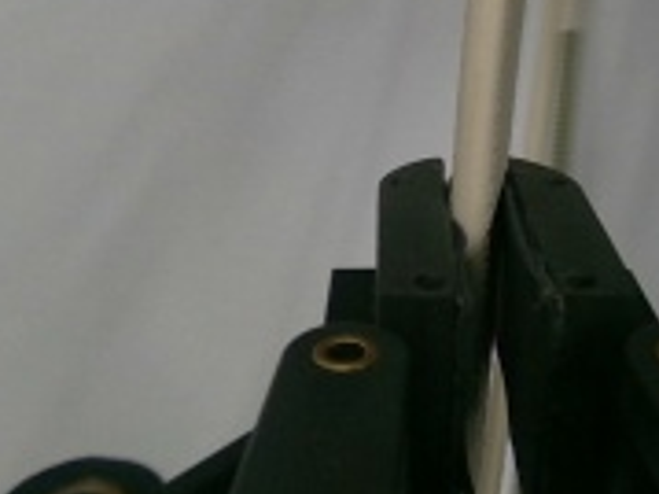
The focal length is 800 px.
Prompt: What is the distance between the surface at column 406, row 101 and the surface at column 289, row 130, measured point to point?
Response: approximately 39 millimetres

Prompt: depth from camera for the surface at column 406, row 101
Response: approximately 254 millimetres

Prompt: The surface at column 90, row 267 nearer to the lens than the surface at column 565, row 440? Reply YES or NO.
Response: NO

